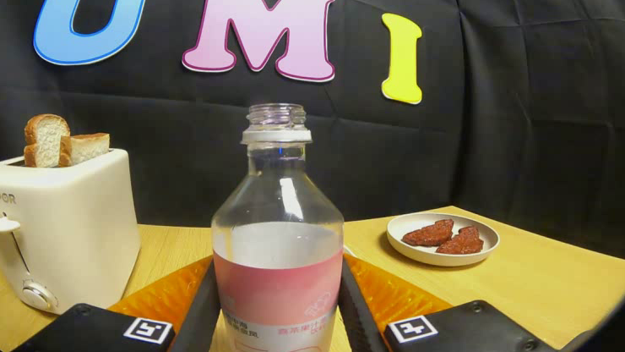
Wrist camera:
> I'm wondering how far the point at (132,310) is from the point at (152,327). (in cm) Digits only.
2.3
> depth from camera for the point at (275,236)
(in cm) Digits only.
10.3
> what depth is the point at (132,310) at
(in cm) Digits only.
8.0
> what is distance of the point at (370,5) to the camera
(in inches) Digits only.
24.6
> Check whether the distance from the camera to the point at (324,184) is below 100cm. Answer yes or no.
Yes
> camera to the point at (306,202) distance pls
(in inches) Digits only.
4.4
